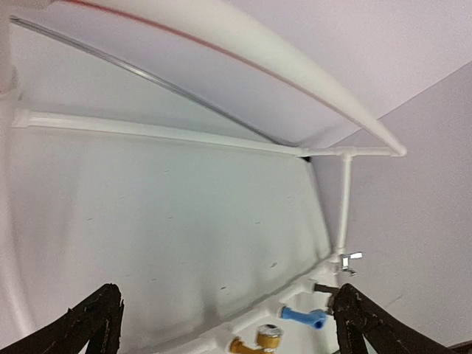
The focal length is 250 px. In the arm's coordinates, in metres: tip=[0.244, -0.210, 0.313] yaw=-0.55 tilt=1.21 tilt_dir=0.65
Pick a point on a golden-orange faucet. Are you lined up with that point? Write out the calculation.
Golden-orange faucet: at (269, 333)
Going straight down, the gripper lands at: (77, 301)
Gap right in the picture ≈ 0.234 m
Gap up in the picture ≈ -0.023 m
Picture right, in the arm's axes = (cos(yaw), sin(yaw)) = (cos(-0.55), sin(-0.55)) = (0.853, -0.523)
Picture up, in the arm's axes = (-sin(yaw), cos(yaw)) = (0.523, 0.853)
Move = gap right × picture right + gap up × picture up = 0.234 × (0.853, -0.523) + (-0.023) × (0.523, 0.853) = (0.188, -0.142) m
Target = tip + move = (0.244, -0.210) + (0.188, -0.142) = (0.432, -0.352) m
Length of the move = √(0.188² + (-0.142)²) = 0.236 m
Lined up (within 0.02 m)? 0.236 ≥ 0.02, so no
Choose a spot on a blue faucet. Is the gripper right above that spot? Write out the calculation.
Blue faucet: at (315, 318)
Going straight down, the gripper lands at: (77, 301)
Gap right in the picture ≈ 0.379 m
Gap up in the picture ≈ -0.006 m
Picture right, in the arm's axes = (cos(yaw), sin(yaw)) = (cos(-0.55), sin(-0.55)) = (0.853, -0.523)
Picture up, in the arm's axes = (-sin(yaw), cos(yaw)) = (0.523, 0.853)
Move = gap right × picture right + gap up × picture up = 0.379 × (0.853, -0.523) + (-0.006) × (0.523, 0.853) = (0.320, -0.203) m
Target = tip + move = (0.244, -0.210) + (0.320, -0.203) = (0.564, -0.413) m
Length of the move = √(0.320² + (-0.203)²) = 0.379 m
Lined up (within 0.02 m)? 0.379 ≥ 0.02, so no
